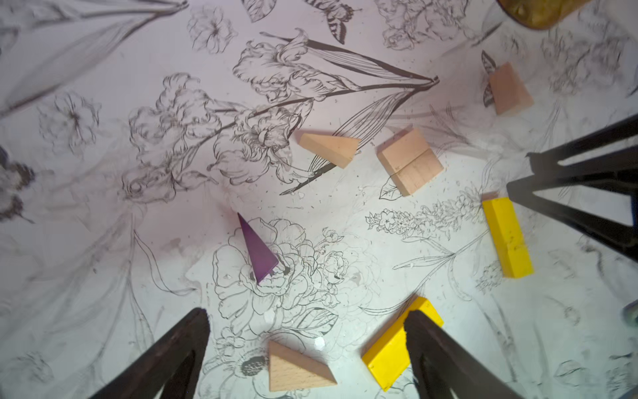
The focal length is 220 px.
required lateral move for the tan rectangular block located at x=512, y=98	Right.
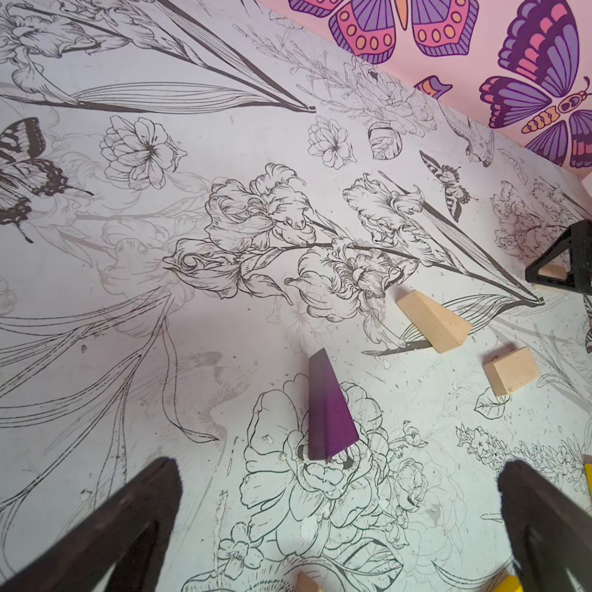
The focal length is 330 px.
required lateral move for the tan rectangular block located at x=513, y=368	Right.
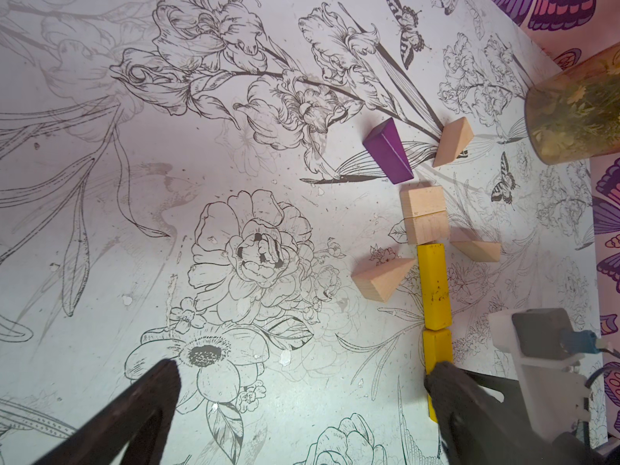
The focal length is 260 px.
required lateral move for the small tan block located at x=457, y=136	Right.
